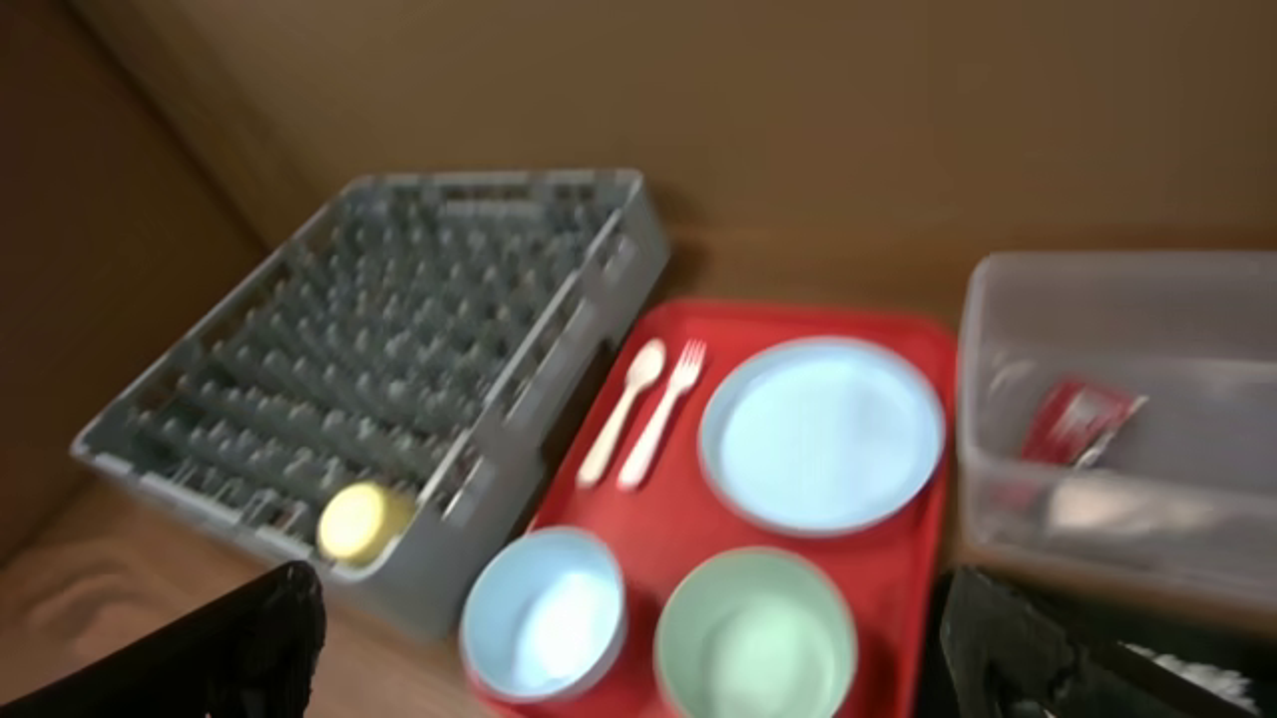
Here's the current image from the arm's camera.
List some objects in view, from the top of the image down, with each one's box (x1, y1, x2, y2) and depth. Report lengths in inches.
- gray dish rack: [72, 170, 668, 638], 29.2 in
- clear plastic bin: [960, 253, 1277, 606], 12.8 in
- red tray: [491, 301, 956, 718], 20.0 in
- light blue plate: [700, 337, 946, 537], 20.5 in
- white plastic spoon: [577, 339, 666, 487], 24.5 in
- white plastic fork: [619, 341, 706, 491], 23.7 in
- red packet: [1022, 379, 1145, 469], 17.8 in
- light blue cup: [461, 527, 627, 704], 19.1 in
- green bowl: [654, 548, 858, 718], 16.8 in

